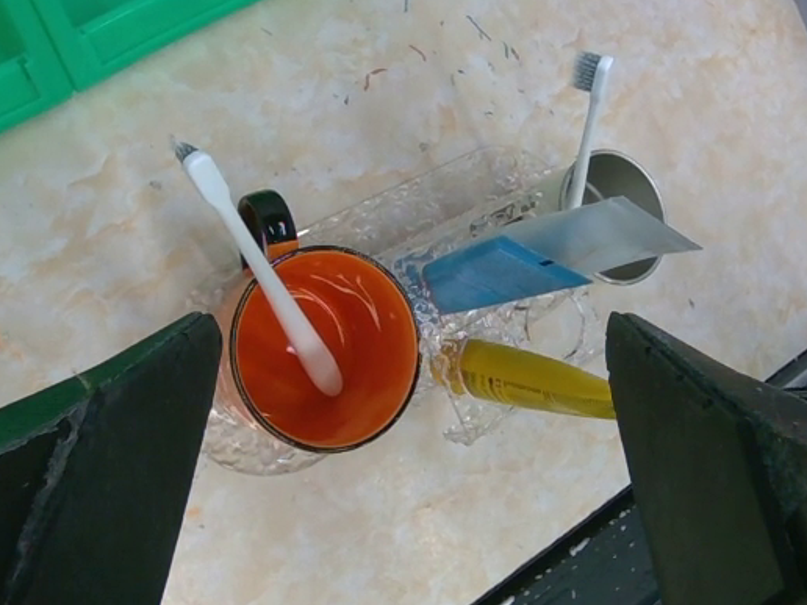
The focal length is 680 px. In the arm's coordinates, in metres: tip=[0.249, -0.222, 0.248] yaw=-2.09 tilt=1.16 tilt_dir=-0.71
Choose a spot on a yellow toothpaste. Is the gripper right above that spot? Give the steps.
Yellow toothpaste: pixel (488, 371)
Going straight down, the gripper lands at: (253, 371)
Error right in the image: about 0.098 m
Error up in the image: about 0.001 m
Image right, in the arm's axes = (cos(yaw), sin(yaw)) = (cos(-2.09), sin(-2.09)) = (-0.496, -0.868)
Image up, in the arm's axes = (-sin(yaw), cos(yaw)) = (0.868, -0.496)
Move = error right * image right + error up * image up = 0.098 * (-0.496, -0.868) + 0.001 * (0.868, -0.496) = (-0.048, -0.086) m
Goal = tip + move = (0.249, -0.222) + (-0.048, -0.086) = (0.201, -0.308) m
Distance to move = sqrt((-0.048)^2 + (-0.086)^2) = 0.098 m
Lined up (within 0.02 m)? 0.098 >= 0.02, so no
